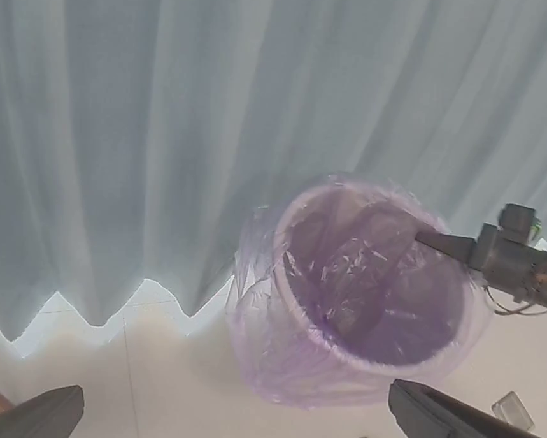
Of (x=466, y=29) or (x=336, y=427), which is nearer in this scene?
(x=466, y=29)

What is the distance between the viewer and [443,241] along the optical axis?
1.143ft

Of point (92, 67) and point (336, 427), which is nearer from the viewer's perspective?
point (92, 67)

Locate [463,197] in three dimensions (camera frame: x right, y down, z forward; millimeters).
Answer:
(462, -53, 751)

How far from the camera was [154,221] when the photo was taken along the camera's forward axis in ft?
1.806

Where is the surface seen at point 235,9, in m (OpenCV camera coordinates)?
(-0.034, -0.213, 0.302)

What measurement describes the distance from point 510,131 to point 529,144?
13.9 cm

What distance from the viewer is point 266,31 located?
311 mm

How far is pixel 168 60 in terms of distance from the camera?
0.383 m

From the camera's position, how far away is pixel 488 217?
0.878 meters

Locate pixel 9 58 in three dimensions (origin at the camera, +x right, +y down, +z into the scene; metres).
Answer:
(-0.294, -0.187, 0.280)

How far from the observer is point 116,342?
22.32 inches

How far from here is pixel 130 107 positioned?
0.380 metres

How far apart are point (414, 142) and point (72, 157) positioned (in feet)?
1.870

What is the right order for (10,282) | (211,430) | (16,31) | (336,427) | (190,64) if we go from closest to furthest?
(16,31) < (190,64) < (10,282) < (211,430) < (336,427)

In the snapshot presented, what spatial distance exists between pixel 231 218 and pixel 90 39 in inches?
13.25

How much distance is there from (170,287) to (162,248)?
96 millimetres

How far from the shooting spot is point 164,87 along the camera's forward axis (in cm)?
40.7

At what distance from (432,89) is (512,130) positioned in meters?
0.308

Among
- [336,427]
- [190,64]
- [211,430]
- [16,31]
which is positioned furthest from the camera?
[336,427]

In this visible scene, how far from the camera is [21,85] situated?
0.295 metres

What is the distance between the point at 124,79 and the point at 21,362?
0.535 m

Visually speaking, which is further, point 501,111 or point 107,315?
point 501,111
